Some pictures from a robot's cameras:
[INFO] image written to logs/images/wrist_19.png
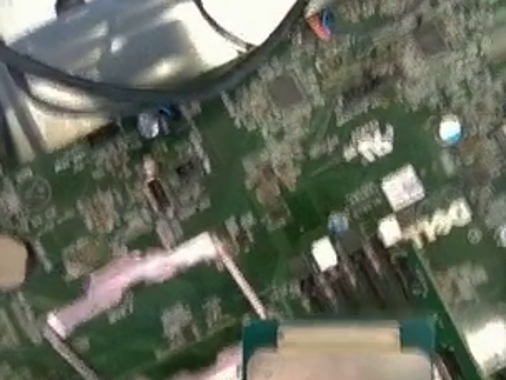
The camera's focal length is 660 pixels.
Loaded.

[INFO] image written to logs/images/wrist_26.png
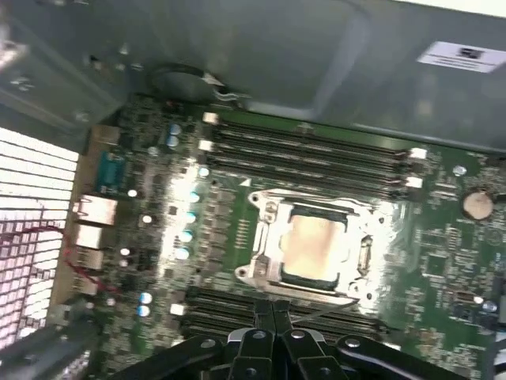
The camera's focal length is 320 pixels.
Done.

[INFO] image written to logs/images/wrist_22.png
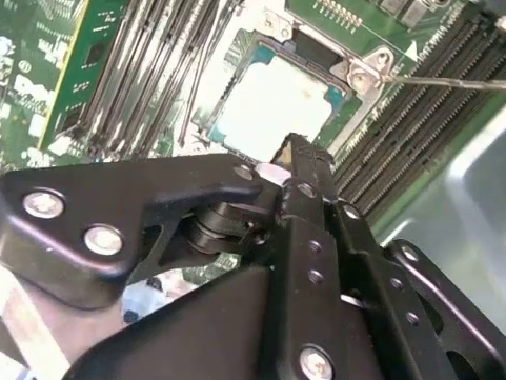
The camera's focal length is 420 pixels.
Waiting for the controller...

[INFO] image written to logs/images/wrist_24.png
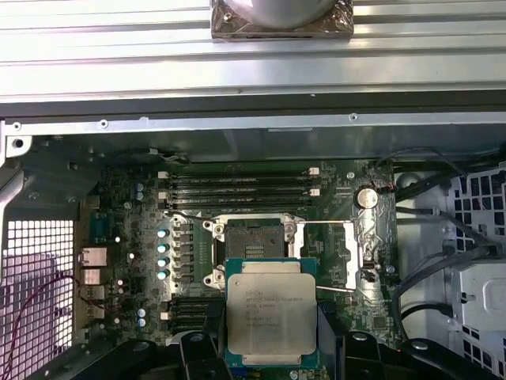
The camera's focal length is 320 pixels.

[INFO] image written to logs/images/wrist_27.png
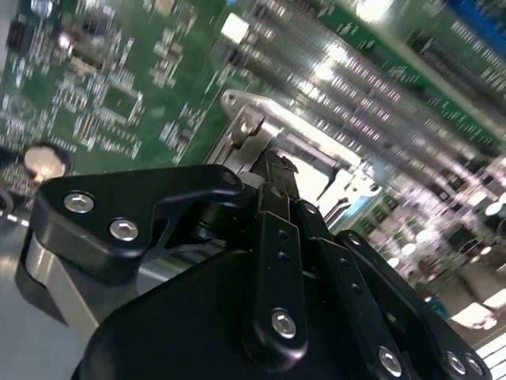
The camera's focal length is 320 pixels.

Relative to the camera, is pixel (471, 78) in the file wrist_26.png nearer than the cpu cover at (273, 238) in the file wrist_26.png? yes
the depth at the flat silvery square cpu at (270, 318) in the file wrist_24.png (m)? about 0.15 metres
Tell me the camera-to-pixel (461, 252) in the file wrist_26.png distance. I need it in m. about 0.23 metres
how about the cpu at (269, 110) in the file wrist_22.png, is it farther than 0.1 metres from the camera yes
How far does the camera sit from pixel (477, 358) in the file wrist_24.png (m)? about 0.29 metres
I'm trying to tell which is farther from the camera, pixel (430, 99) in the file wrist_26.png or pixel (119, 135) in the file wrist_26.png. pixel (119, 135) in the file wrist_26.png
